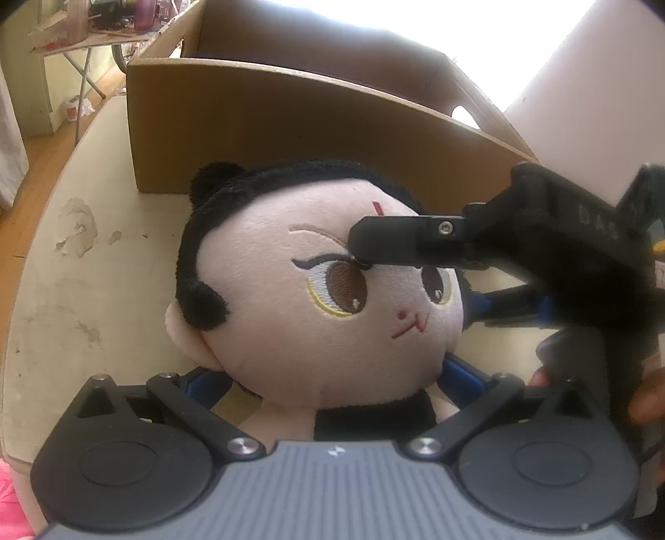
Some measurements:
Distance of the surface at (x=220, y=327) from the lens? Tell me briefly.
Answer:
Somewhere near 112 mm.
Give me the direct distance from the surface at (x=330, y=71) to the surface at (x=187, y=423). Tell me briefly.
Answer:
Estimated: 472 mm.
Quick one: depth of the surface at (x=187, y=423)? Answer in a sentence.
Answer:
I'd say 68 mm.
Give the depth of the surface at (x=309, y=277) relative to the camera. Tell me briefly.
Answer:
Looks like 114 mm.
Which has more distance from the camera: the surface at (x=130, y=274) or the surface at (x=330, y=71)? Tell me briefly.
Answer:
Farther: the surface at (x=330, y=71)
